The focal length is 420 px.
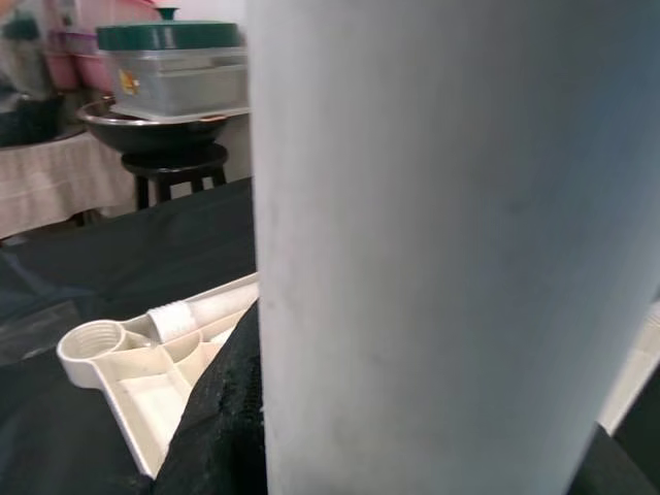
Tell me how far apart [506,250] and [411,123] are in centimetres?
1.8

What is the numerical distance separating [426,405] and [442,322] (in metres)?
0.014

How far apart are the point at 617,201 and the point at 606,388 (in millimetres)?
33

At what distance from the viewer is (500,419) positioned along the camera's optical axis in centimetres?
5.8

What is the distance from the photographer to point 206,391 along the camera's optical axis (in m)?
0.068

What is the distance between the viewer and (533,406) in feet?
0.190

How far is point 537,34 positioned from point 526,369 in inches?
1.56

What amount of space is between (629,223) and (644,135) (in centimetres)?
1.0

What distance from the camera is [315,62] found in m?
0.048

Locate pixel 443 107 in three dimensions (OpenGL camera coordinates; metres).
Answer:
(0.011, 0.014, -0.043)

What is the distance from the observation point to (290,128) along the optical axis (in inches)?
2.06

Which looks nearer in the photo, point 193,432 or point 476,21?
point 476,21

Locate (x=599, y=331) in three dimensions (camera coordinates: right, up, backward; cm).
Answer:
(3.5, -1.1, -5.5)

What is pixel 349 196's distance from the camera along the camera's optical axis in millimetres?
50

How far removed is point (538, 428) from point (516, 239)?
3.1 centimetres

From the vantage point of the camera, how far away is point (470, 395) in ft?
0.184

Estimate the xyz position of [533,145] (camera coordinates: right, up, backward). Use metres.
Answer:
(0.021, 0.010, -0.043)

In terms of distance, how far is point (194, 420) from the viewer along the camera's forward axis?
6.5 cm

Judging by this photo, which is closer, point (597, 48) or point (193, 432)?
point (597, 48)

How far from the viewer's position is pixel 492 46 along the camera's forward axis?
1.61 inches
